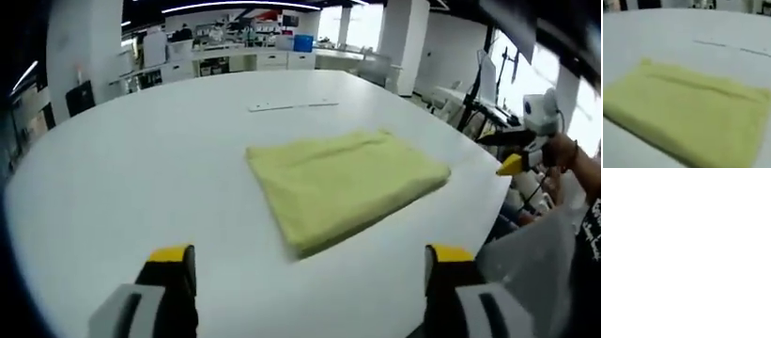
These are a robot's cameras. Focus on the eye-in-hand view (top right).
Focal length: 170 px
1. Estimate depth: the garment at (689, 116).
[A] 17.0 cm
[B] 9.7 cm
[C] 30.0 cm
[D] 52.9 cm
[C] 30.0 cm
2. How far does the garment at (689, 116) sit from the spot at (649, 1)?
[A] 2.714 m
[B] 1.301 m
[A] 2.714 m
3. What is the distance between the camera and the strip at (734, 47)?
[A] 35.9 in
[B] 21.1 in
[B] 21.1 in
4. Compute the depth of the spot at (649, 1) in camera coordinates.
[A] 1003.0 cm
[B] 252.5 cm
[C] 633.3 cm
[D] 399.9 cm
[B] 252.5 cm
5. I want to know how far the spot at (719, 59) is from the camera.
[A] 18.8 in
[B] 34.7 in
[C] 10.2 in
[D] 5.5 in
[A] 18.8 in
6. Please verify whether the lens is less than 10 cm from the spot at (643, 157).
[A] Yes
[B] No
[B] No
